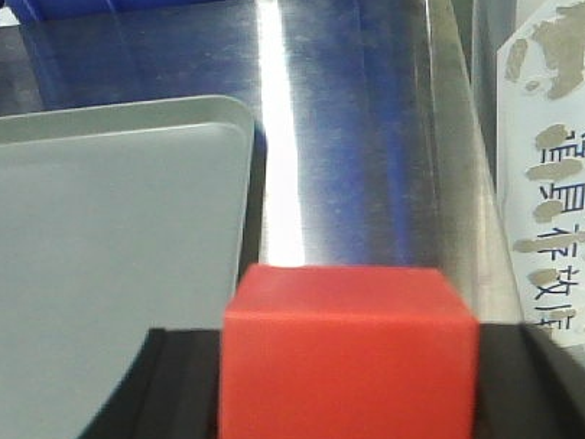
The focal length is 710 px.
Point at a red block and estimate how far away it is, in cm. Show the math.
Position in the image: (348, 393)
Edges: (220, 408), (472, 411)
Apparent size = √((472 − 220)² + (411 − 408)²) = 252 px
Actual size ≈ 3.4 cm
Depth = focal length × actual size / apparent size = 710 × 3.4 / 252 = 9.6 cm
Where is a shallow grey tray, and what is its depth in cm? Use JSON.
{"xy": [44, 237], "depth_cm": 39.8}
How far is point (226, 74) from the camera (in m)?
0.49
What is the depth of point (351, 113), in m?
0.45
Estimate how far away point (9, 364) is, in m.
0.34
